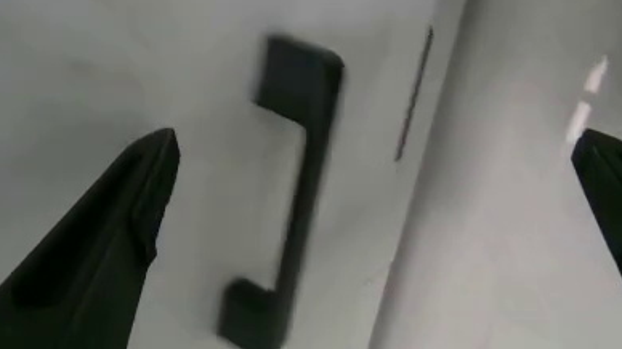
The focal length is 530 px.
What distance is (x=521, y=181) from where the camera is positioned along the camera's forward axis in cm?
49.8

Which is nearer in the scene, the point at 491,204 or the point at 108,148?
the point at 108,148

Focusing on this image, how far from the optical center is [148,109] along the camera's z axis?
18.6cm

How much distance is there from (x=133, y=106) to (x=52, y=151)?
0.029 metres

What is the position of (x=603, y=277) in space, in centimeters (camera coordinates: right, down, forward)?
(27.4, 9.7, 47.4)

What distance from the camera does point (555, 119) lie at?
472 mm

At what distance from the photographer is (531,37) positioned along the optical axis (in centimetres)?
47.0

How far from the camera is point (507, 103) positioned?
49.3cm

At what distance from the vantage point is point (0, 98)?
5.97 inches

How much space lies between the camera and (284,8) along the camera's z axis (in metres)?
0.220

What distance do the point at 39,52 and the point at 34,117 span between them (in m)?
0.019

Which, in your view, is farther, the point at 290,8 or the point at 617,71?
the point at 617,71

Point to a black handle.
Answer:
(303, 200)

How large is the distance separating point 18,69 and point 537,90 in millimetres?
437

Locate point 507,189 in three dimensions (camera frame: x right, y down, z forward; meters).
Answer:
(0.193, 0.015, 0.507)

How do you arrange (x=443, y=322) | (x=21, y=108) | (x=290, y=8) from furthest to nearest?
1. (x=443, y=322)
2. (x=290, y=8)
3. (x=21, y=108)

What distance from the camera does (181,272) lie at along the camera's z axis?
23.0 centimetres

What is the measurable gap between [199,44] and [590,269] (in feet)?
1.439
